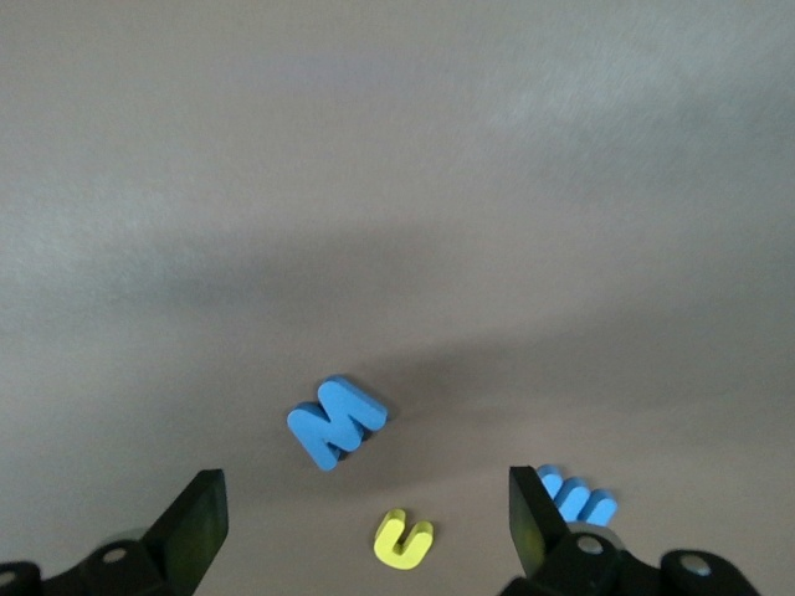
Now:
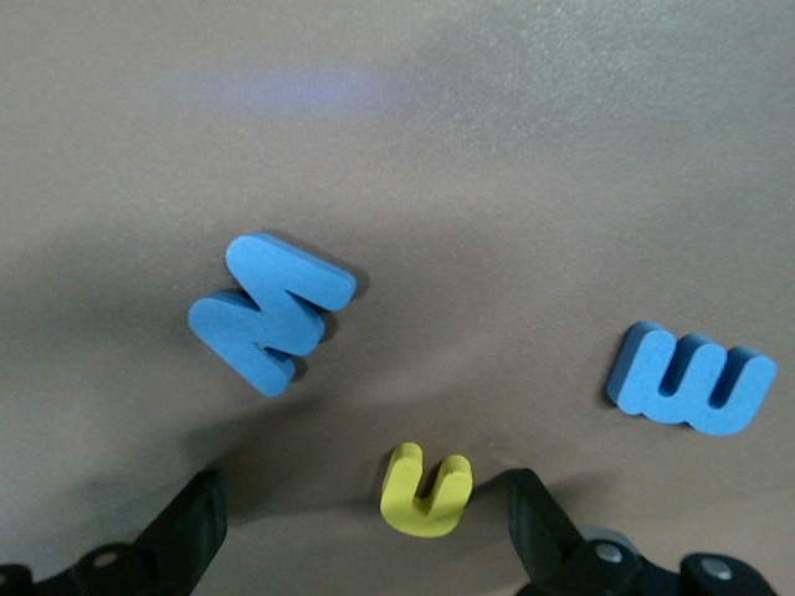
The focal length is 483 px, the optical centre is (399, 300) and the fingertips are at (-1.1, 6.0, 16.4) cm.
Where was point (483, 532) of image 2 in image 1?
[435, 571]
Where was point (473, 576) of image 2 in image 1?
out of view
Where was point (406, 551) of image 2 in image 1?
[385, 577]
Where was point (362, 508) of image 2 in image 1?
[361, 544]
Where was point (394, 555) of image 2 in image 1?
[375, 576]
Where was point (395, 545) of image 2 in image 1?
[378, 572]
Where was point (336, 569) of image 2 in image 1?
[337, 579]
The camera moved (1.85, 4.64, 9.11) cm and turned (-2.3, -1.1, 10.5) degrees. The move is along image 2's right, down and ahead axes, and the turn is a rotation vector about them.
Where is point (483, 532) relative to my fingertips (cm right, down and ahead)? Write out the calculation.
Match in image 1: (435, 571)
Lens distortion: small
With the camera's turn undone = (435, 571) rotated by (2.3, 1.1, -10.5) degrees = (490, 535)
Parallax in x = 490 - 483 = 7 px, too small to triangulate
Estimated depth ~ 14.5 cm
Right of the camera = (x - centre x) * depth / focal length = (483 - 399) * 14.5 / 483 = 2.5 cm
Down from the camera = (y - centre y) * depth / focal length = (532 - 300) * 14.5 / 483 = 7.0 cm
From the fingertips = (right, down, depth) - fingertips = (2.5, 7.0, 14.5) - (-1.1, 6.0, 16.4) = (3.6, 1.0, -1.9) cm
Between the fingers? maybe
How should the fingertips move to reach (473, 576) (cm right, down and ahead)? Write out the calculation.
Match in image 1: out of view, so can't triangulate
Estimated depth ~ 15.0 cm
Right of the camera = (x - centre x) * depth / focal length = (473 - 399) * 15.0 / 483 = 2.3 cm
Down from the camera = (y - centre y) * depth / focal length = (576 - 300) * 15.0 / 483 = 8.6 cm
From the fingertips = (right, down, depth) - fingertips = (2.3, 8.6, 15.0) - (-1.1, 6.0, 16.4) = (3.4, 2.6, -1.4) cm
Between the fingers? no
